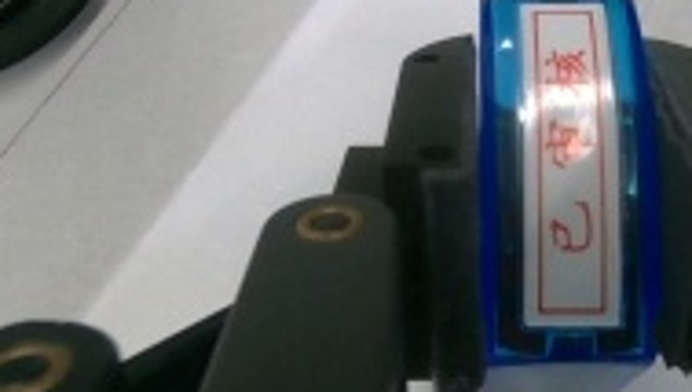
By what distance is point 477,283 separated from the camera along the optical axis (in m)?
0.089

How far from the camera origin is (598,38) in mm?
98

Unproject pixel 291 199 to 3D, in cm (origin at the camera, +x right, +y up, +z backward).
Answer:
(-0.9, -0.1, -15.0)

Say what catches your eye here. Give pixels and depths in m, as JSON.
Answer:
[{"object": "blue stamp", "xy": [569, 185], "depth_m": 0.093}, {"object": "paper sheet", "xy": [331, 56], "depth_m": 0.159}]

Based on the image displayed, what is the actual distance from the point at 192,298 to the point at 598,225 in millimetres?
78

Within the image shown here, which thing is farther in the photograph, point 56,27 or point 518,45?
point 56,27

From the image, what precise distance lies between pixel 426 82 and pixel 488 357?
36mm

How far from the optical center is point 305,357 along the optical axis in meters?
0.063

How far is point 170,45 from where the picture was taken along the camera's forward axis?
0.162m

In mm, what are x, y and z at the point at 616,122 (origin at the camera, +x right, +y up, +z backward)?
(33, 9, -93)

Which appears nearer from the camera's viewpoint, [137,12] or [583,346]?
[583,346]

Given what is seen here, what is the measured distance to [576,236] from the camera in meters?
0.093

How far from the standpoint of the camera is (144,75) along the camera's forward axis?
0.526 feet

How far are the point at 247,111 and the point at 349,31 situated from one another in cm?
2.6

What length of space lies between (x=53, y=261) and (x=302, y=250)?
86mm

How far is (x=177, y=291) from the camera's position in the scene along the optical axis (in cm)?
14.6

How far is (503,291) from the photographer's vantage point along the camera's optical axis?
0.096 metres

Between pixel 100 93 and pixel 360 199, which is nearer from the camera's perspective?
pixel 360 199
